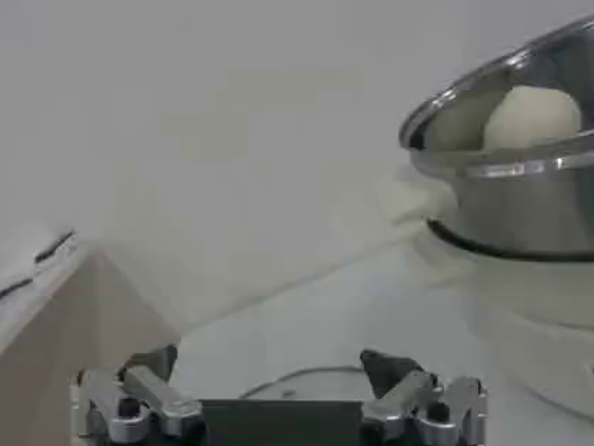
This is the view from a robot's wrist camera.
| closest to lens, the spot at pixel (117, 110) or the bun near (531, 120) | The bun near (531, 120) |
| distance the spot at pixel (36, 375) to the spot at pixel (232, 373) | 425 mm |
| distance from the bun near (531, 120) to the spot at pixel (232, 217) | 415 mm |
| the spot at pixel (119, 9) depth value | 618 mm |
